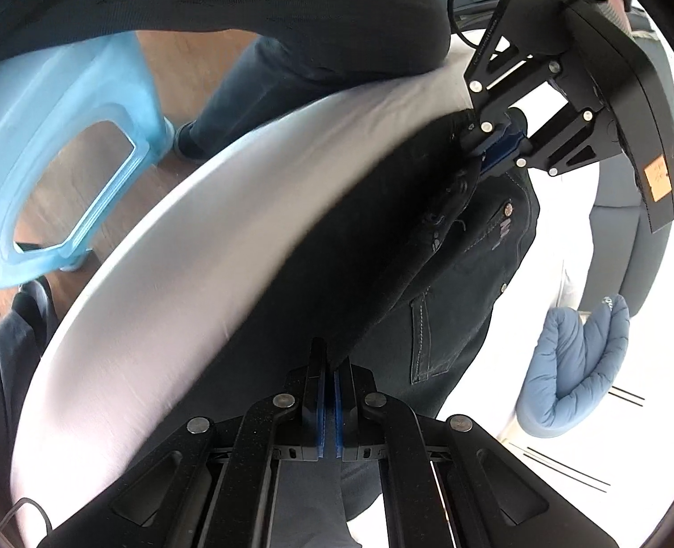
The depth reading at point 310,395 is 74 mm.
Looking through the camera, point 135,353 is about 76 mm away.
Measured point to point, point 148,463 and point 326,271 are 96 mm apart.
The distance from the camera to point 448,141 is 136 mm.
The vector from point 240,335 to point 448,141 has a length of 142 mm.
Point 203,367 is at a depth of 89 mm.
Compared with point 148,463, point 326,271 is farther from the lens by 76 mm.
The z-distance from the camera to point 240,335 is 95 mm.
